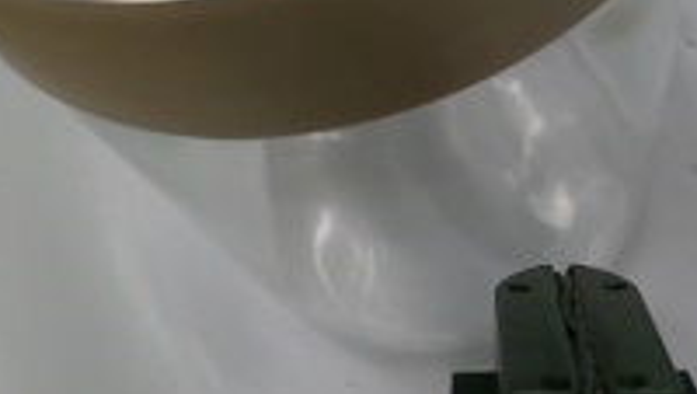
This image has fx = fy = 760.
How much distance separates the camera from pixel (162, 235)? around 162 millimetres
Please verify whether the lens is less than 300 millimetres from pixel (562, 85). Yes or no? yes
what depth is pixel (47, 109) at around 185 millimetres
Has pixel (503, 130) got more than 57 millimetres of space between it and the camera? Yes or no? yes
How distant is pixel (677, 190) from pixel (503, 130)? around 35 millimetres
